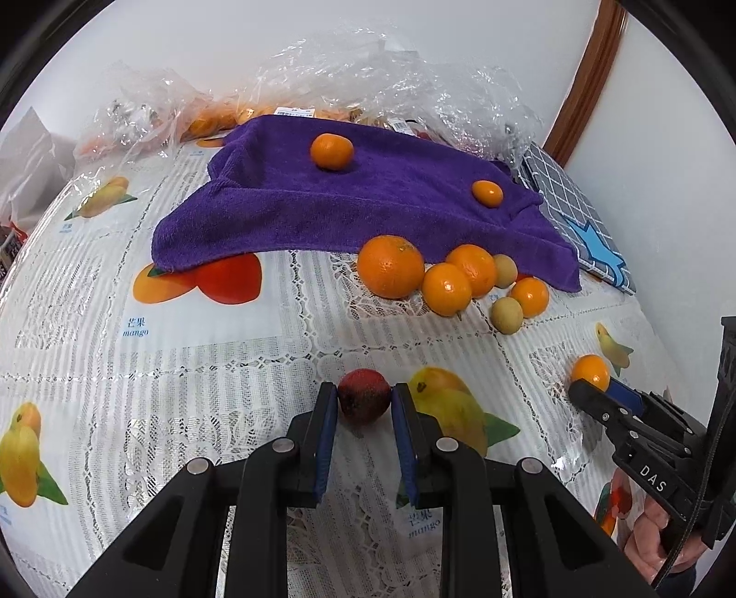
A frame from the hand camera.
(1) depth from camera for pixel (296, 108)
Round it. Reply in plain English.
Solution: I'd estimate 30 centimeters.
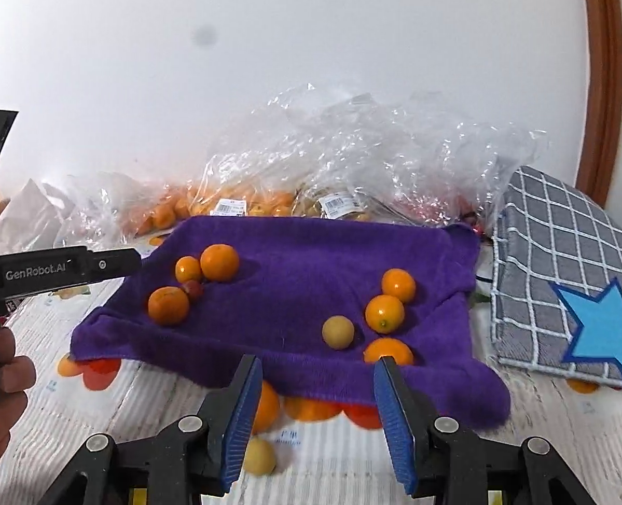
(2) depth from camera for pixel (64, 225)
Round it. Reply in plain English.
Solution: I'd estimate 39 centimeters.
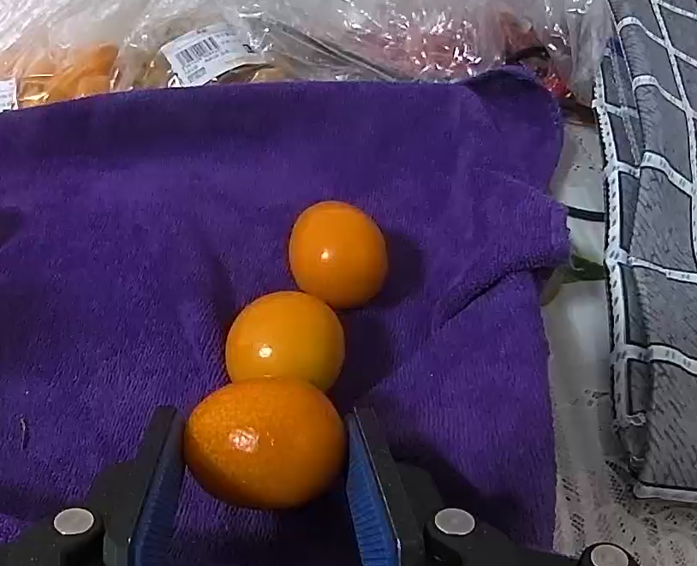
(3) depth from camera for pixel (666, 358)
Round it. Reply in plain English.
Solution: I'd estimate 14 centimeters.
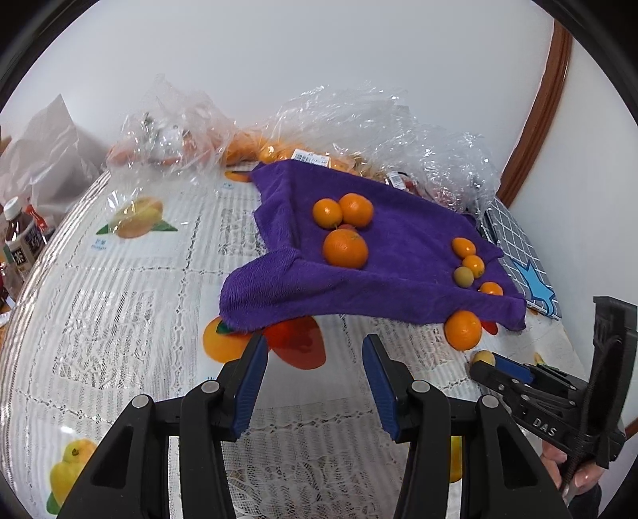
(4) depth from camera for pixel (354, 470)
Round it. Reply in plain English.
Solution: I'd estimate 11 centimeters.
